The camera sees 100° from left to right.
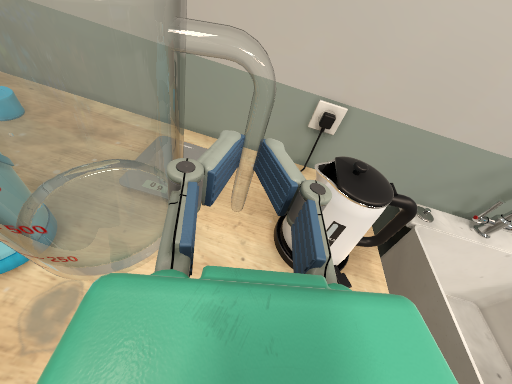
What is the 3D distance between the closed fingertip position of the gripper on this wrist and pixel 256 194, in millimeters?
463

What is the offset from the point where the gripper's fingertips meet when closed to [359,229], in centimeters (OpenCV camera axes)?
(18.1, 8.3, 24.2)

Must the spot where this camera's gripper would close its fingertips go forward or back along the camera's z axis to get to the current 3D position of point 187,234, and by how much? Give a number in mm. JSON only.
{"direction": "back", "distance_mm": 59}

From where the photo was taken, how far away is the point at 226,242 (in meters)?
0.47

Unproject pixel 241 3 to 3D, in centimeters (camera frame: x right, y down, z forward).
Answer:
(-3.3, -42.6, 48.5)

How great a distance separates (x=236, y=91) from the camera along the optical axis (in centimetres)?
62.2

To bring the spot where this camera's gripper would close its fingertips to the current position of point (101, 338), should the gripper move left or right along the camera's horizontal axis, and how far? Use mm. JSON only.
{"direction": "left", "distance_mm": 20}

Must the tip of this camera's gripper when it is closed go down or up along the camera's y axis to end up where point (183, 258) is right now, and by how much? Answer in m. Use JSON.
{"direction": "down", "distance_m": 0.039}

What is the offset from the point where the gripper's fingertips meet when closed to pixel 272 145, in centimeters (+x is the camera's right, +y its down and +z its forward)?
(1.3, -0.7, -0.6)

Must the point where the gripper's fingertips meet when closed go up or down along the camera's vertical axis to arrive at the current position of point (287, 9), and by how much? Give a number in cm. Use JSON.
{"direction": "up", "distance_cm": 38.7}

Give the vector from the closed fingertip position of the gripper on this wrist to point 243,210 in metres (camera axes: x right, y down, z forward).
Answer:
(-0.027, 0.065, 0.414)

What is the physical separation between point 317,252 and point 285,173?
4.3 centimetres

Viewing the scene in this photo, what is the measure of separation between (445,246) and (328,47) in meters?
0.74

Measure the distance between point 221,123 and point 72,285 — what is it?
1.794 feet

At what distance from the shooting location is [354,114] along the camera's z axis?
1.992 ft

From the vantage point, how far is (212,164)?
95mm

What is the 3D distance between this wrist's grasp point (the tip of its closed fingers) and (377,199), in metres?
0.28

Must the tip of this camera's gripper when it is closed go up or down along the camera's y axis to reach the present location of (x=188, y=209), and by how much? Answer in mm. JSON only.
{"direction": "down", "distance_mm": 25}

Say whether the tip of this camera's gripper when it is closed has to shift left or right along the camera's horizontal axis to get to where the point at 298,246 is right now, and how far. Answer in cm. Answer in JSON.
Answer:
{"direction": "right", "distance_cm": 2.2}

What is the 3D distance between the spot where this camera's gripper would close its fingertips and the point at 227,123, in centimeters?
61.3
